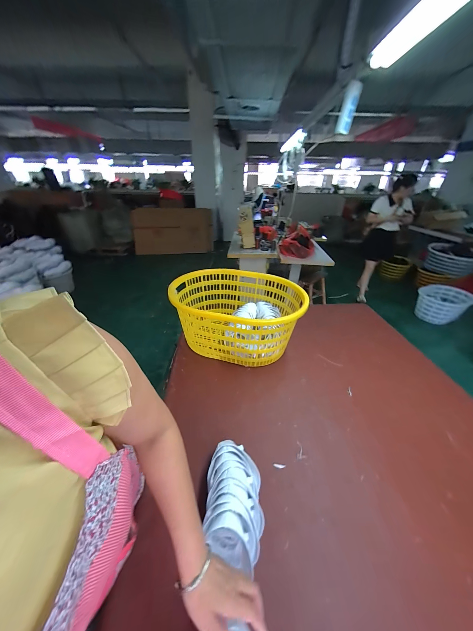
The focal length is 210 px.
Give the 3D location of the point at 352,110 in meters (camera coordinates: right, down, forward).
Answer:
(0.469, -0.823, 0.858)

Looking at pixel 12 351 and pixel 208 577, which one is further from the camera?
pixel 208 577

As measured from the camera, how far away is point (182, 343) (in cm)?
105.4

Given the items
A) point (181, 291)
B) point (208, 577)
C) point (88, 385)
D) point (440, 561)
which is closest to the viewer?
point (88, 385)

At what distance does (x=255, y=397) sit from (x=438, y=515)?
57.0 cm

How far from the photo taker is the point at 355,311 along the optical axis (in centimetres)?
130.0

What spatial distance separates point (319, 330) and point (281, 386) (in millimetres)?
488

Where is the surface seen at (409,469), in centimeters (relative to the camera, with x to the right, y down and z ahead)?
(51.7, 45.8, 63.6)

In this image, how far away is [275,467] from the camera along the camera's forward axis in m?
0.626

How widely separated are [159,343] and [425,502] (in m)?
2.184

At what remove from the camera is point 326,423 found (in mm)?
738

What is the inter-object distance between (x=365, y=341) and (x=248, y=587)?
100.2 cm

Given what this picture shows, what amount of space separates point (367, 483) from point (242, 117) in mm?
2566

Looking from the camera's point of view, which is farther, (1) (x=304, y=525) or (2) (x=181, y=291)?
(2) (x=181, y=291)

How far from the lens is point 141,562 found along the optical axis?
466 millimetres

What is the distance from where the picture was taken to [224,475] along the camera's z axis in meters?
0.523

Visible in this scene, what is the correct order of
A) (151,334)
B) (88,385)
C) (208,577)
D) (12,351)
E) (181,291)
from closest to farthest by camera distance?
(12,351)
(88,385)
(208,577)
(181,291)
(151,334)

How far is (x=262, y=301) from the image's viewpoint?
1157mm

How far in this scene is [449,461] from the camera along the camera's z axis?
0.627 meters

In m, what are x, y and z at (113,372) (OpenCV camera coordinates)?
(-0.115, 0.053, 0.199)

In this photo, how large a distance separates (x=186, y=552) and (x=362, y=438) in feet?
1.991

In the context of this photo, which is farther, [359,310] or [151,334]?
[151,334]

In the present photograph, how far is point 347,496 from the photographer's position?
1.904 feet
